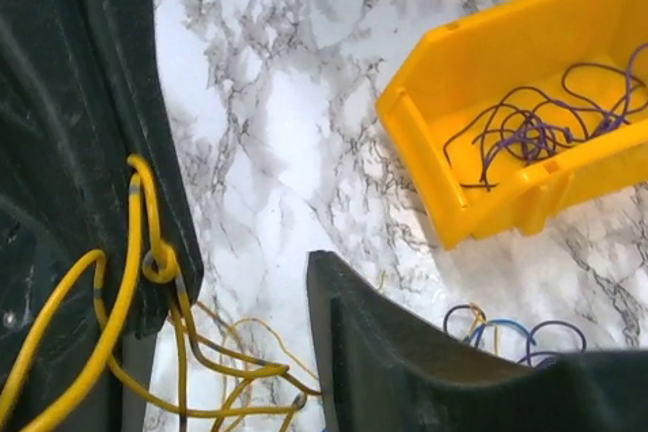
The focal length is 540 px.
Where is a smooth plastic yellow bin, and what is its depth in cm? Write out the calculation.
Position in the image: (626, 3)
Endpoints: (513, 0), (590, 199)
Apparent size = √((590 − 513)² + (199 − 0)²) = 213 px
Real size ≈ 12.9 cm
Distance = focal length × real size ÷ apparent size = 540 × 12.9 ÷ 213 = 32.7 cm
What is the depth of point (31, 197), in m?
0.109
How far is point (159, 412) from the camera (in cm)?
33.9
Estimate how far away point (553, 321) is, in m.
0.287
